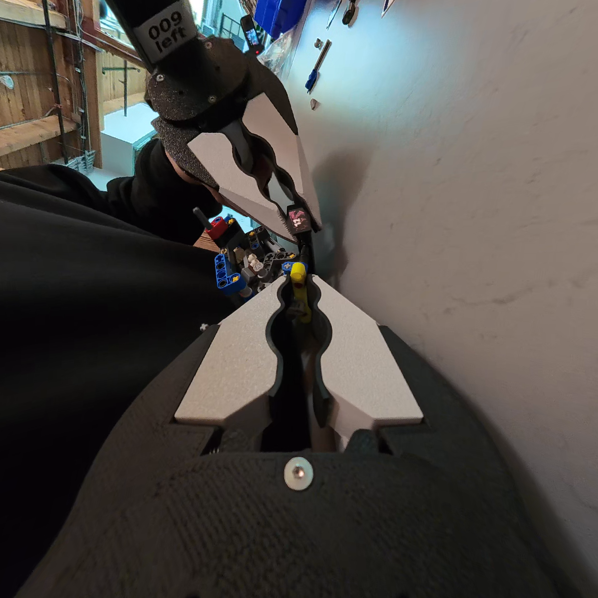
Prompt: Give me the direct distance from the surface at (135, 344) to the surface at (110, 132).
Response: 20.3ft

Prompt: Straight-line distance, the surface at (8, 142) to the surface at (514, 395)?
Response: 16.1ft

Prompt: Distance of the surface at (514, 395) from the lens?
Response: 0.2ft

